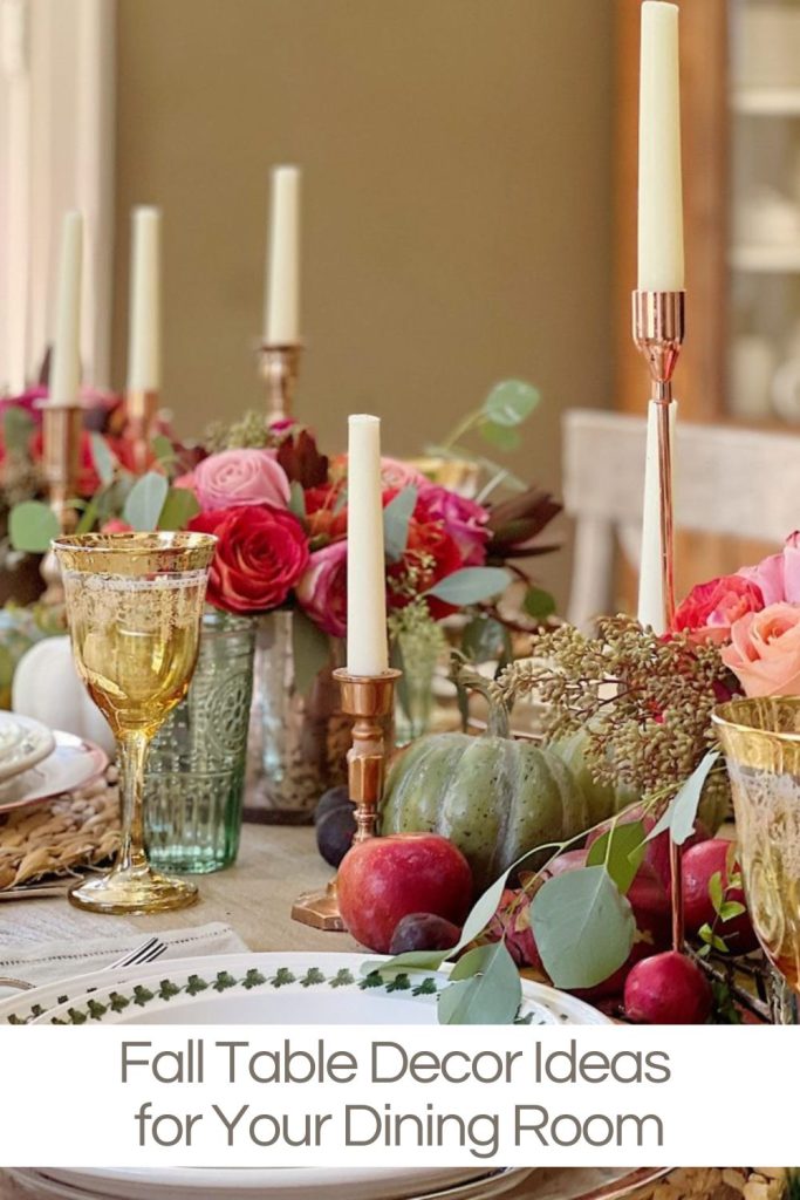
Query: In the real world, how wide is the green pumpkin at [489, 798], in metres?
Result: around 0.115 metres
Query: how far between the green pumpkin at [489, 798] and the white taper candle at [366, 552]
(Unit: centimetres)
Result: around 13.8 centimetres
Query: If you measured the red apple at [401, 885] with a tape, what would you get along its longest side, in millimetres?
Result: around 64 millimetres
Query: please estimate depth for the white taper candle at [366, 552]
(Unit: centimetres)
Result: around 136.2 centimetres
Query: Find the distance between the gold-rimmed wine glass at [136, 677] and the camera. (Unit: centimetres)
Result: around 139.0 centimetres
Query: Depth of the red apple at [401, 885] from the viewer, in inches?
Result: around 51.6 inches
